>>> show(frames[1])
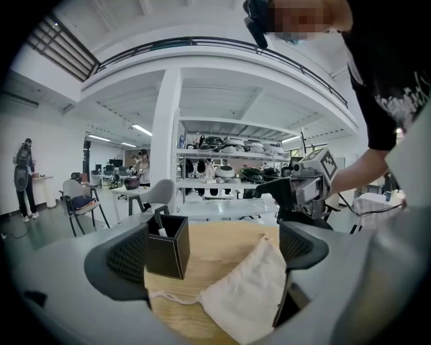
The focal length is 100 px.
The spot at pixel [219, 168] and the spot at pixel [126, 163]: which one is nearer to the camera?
the spot at pixel [219, 168]

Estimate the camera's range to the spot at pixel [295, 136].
1.38 m

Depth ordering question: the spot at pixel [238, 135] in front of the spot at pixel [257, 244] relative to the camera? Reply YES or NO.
NO

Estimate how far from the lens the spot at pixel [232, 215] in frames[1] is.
1.34 m

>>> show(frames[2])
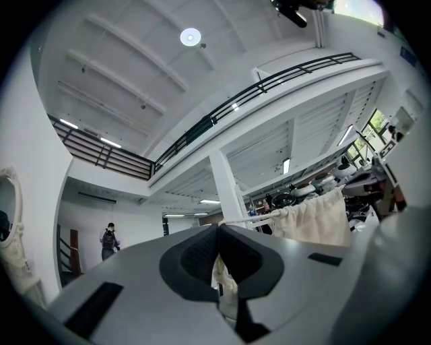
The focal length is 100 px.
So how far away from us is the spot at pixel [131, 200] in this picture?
2.96 m

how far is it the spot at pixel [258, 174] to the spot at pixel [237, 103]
2.39 m

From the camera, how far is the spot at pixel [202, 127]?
2.37 m

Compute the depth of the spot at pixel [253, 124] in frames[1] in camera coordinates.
1.26 m

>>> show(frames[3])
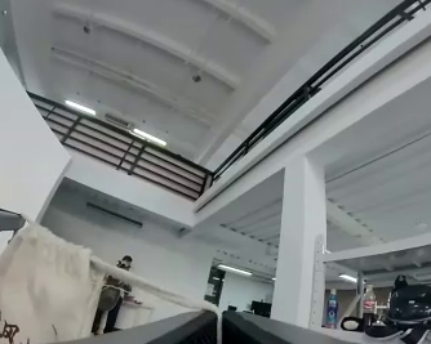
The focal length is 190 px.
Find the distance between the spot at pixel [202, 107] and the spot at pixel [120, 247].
4.32 m

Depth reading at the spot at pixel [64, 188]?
3.62 m

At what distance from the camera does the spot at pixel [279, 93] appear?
4.91 m

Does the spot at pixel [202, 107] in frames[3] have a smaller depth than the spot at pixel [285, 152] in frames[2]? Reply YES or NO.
NO

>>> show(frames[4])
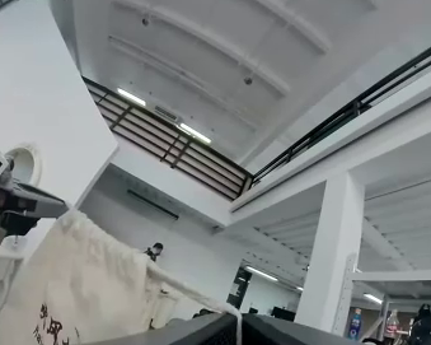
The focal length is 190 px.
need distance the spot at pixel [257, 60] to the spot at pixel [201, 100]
2.16 m

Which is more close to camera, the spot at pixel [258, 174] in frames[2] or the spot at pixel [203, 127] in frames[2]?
the spot at pixel [203, 127] in frames[2]

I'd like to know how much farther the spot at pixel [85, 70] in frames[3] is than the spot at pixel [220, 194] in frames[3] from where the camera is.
2.48 m

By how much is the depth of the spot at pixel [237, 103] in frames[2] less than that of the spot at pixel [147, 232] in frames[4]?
1.88 m

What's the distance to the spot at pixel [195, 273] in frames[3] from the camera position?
4.07 m

